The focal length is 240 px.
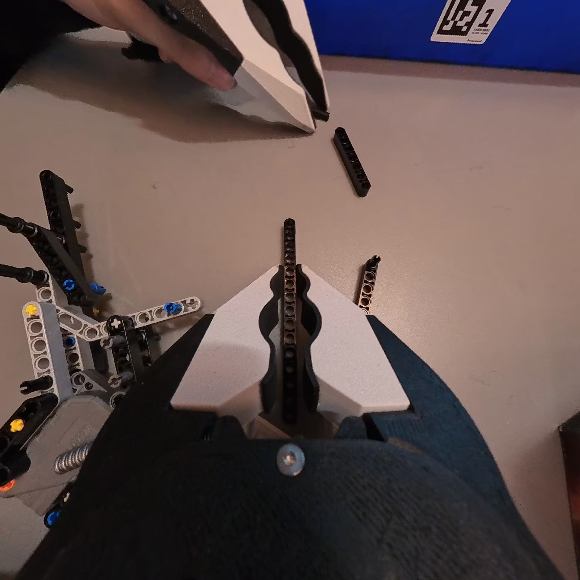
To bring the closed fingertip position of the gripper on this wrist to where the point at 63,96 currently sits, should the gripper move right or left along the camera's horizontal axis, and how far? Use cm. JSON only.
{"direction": "left", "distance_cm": 18.1}

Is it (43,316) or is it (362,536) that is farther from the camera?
(43,316)

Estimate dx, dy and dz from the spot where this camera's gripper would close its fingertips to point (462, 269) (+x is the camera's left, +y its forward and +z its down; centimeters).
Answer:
(-11.0, 0.3, 0.1)

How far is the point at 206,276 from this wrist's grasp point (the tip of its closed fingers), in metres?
0.05

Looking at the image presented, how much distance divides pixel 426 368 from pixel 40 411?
0.470 feet

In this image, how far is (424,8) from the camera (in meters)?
0.17

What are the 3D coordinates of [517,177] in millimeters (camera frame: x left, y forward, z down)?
(-162, 173, -80)

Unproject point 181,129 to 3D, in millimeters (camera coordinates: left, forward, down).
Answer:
(83, 186, -122)

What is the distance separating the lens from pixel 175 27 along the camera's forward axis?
12.4 cm

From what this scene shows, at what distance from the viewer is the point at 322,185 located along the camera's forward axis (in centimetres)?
17.2

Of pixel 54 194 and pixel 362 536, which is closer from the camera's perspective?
pixel 362 536

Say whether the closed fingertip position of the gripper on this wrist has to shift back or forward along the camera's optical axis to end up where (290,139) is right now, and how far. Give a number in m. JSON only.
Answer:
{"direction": "forward", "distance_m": 0.030}

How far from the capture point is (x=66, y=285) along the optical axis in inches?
4.61

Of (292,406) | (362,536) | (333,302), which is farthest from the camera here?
(292,406)

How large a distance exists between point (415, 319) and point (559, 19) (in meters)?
0.23

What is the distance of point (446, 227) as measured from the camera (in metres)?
0.16

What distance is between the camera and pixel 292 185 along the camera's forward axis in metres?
0.17

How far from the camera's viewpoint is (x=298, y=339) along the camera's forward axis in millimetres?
144

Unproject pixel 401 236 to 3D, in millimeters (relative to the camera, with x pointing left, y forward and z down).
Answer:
(-74, 162, -36)

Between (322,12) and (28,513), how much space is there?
0.35m

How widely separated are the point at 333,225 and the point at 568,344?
0.508ft

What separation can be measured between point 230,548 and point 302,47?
0.754 ft

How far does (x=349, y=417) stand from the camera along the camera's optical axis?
0.198 feet

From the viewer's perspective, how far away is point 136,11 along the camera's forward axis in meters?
0.13

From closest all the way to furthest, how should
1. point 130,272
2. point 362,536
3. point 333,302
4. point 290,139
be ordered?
1. point 362,536
2. point 333,302
3. point 130,272
4. point 290,139

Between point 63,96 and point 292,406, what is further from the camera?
point 63,96

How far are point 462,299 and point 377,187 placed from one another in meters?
0.09
